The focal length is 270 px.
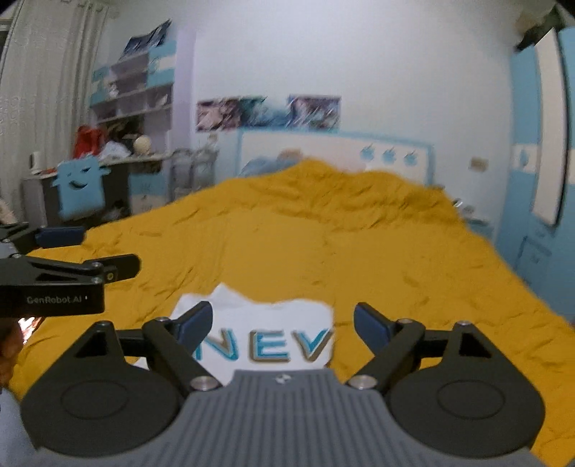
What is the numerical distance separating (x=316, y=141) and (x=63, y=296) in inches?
81.74

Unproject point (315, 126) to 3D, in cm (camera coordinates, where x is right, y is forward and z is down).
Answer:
(23.0, 198.5, -91.7)

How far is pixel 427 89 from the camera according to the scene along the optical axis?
5.269 feet

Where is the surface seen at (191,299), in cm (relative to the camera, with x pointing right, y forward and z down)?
(-15.9, 42.3, 9.3)

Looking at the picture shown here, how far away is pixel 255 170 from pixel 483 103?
73.41 inches

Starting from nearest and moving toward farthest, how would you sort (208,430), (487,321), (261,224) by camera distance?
1. (208,430)
2. (487,321)
3. (261,224)

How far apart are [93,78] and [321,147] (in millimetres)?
2729

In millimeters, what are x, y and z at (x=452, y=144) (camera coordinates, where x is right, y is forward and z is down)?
(1277, 1686, -760)

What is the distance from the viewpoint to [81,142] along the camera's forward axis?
82.48 inches

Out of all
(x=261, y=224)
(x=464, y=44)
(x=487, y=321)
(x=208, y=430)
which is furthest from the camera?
(x=464, y=44)

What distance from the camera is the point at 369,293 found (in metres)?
0.555

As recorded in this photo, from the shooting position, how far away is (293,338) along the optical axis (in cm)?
36.2

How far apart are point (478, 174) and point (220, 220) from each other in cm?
194.7

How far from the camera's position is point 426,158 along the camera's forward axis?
5.716ft

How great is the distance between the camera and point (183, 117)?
2.159 meters

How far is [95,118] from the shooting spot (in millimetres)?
2307

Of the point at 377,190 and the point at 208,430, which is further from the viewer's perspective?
the point at 377,190

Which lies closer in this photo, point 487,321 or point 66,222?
point 487,321

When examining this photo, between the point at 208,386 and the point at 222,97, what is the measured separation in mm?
2519

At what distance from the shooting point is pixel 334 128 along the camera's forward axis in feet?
6.377

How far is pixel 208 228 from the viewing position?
918 mm

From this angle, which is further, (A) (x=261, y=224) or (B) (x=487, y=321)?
(A) (x=261, y=224)

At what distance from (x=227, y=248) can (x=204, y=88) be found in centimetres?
206.3
